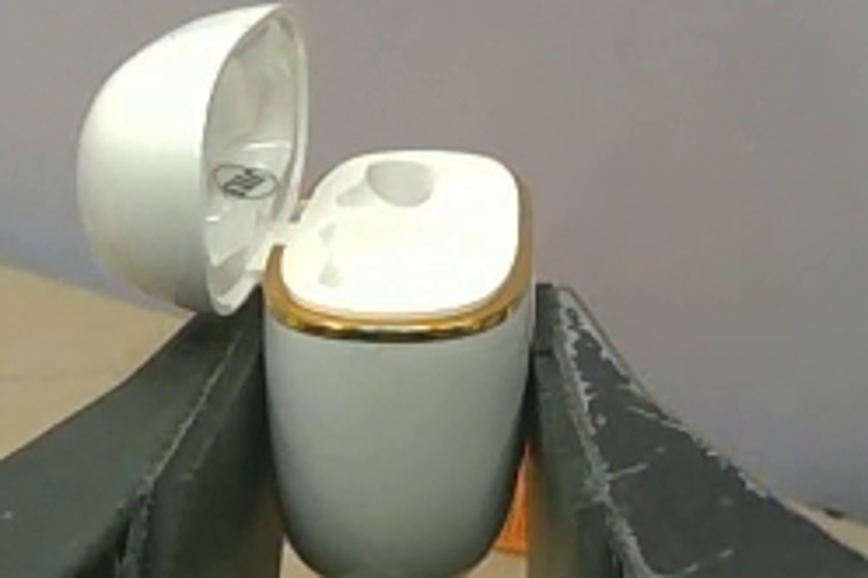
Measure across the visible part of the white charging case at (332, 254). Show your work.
Physical size ≈ 4.9 cm
Opposite edges: (180, 29), (506, 511)
Size in the image = sqrt((506 - 180)^2 + (511 - 29)^2) = 582 px
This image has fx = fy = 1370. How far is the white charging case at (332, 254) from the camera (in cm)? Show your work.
Depth = focal length * physical size / size in the image = 1370 * 4.9 / 582 = 11.5 cm
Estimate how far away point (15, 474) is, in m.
0.091
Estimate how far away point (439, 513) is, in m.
0.112
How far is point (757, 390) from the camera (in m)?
0.758
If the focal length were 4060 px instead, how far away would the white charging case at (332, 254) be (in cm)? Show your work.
Depth = focal length * physical size / size in the image = 4060 * 4.9 / 582 = 34.2 cm
